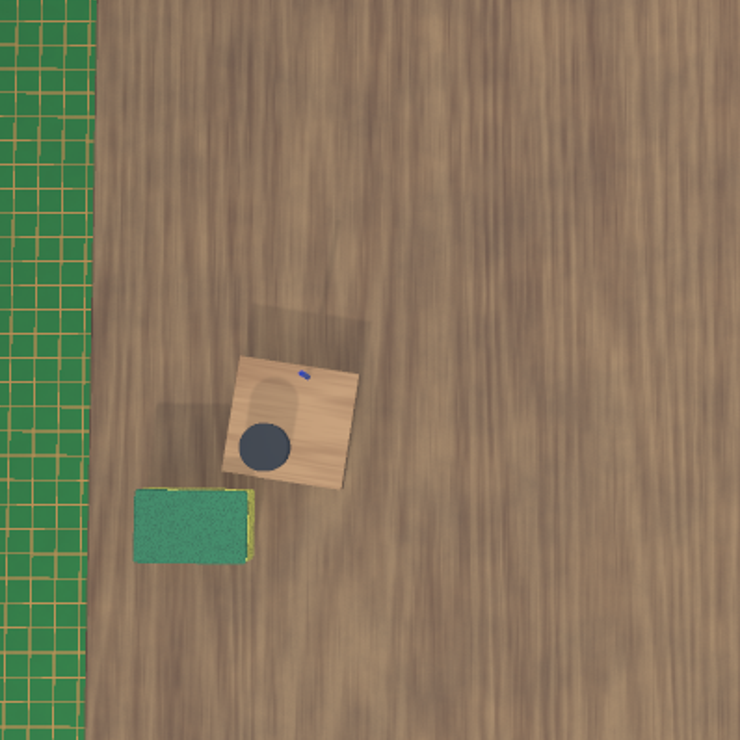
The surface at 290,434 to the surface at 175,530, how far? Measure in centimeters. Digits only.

11.9

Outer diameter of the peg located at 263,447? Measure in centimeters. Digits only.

3.9

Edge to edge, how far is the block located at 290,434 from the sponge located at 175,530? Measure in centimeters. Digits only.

1.2

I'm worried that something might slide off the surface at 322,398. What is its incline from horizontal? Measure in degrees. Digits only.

0

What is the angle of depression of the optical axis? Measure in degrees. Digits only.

85

